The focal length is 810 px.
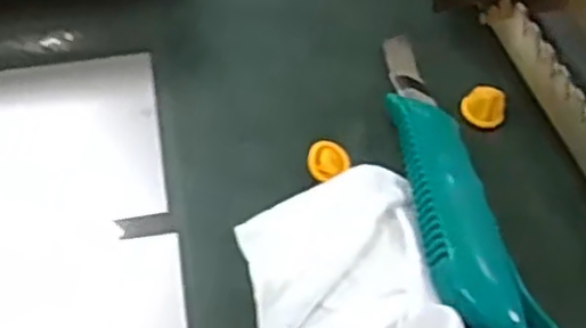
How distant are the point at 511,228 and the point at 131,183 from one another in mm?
178

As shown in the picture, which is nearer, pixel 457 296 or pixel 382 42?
pixel 457 296

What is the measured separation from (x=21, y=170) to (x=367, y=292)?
17.1 centimetres

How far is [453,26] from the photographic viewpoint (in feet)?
1.405

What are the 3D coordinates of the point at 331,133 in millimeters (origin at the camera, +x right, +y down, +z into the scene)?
(18, -15, 389)

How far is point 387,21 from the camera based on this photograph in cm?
43.3

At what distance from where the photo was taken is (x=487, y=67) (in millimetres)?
416

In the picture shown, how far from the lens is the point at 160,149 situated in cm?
38.4

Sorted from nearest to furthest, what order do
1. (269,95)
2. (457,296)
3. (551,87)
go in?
(457,296), (551,87), (269,95)

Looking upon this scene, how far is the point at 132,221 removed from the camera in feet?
1.184

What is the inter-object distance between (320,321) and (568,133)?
0.138 m

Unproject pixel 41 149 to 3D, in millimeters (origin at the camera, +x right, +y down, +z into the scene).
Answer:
(-120, -7, 384)

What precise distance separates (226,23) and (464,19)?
0.418ft

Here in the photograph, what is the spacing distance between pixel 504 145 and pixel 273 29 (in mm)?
136

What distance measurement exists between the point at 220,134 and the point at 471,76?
13.3 cm

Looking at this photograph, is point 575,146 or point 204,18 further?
point 204,18

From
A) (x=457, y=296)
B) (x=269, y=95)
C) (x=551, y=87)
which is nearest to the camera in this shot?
(x=457, y=296)

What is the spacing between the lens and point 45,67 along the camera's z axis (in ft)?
1.357

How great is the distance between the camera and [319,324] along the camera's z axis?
33.0 cm

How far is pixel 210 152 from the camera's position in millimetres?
382

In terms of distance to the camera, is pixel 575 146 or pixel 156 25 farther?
pixel 156 25

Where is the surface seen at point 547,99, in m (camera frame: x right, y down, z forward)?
(0.115, -0.029, 0.363)

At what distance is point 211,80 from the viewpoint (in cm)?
40.9
